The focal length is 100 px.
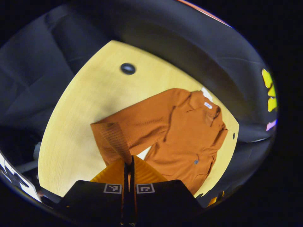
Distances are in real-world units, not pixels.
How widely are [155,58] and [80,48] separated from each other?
343 millimetres

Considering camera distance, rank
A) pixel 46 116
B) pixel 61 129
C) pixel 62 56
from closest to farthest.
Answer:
pixel 61 129 < pixel 62 56 < pixel 46 116

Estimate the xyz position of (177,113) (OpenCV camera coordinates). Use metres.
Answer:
(0.088, -0.002, 0.328)

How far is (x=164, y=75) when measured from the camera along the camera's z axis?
0.350 meters

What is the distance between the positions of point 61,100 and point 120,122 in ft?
0.624

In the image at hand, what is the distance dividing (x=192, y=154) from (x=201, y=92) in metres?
0.269

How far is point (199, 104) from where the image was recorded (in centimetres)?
35.8

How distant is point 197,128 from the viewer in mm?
343

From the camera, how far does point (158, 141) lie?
0.944 feet

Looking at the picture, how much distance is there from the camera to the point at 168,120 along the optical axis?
1.027 ft

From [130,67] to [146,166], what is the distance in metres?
0.310

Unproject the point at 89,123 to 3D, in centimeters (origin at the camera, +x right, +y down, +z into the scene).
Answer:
(-15.9, 2.9, 22.2)

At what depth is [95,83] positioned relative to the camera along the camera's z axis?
25.2 cm

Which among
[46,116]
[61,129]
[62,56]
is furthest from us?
[46,116]

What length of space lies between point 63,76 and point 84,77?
329mm

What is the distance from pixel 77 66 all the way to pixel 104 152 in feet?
1.787

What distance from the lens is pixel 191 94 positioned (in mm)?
360

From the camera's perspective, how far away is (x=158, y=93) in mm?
323

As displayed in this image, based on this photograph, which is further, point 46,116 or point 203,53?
point 46,116

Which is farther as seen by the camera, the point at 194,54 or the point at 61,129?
the point at 194,54

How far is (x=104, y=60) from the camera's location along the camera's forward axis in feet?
0.914

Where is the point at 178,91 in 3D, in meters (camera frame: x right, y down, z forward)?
(0.102, -0.091, 0.353)
